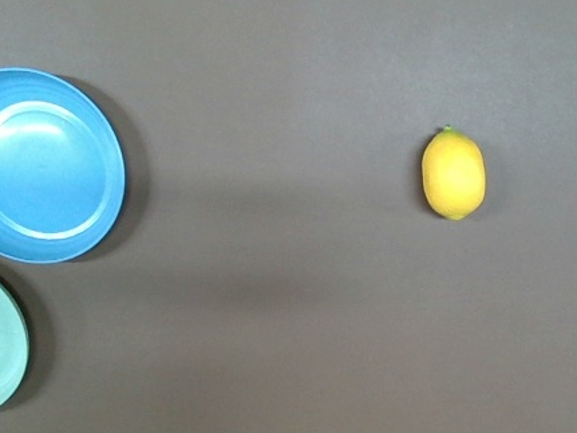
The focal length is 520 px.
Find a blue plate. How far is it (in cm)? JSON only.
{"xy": [27, 160], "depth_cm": 54.4}
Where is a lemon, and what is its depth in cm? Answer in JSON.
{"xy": [451, 162], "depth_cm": 49.1}
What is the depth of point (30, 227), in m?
0.559
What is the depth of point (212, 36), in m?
0.521
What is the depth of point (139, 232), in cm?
56.7
